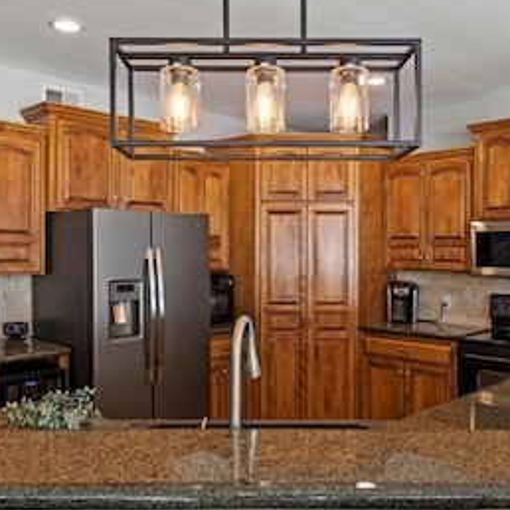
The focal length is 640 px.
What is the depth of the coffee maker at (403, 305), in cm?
489.8
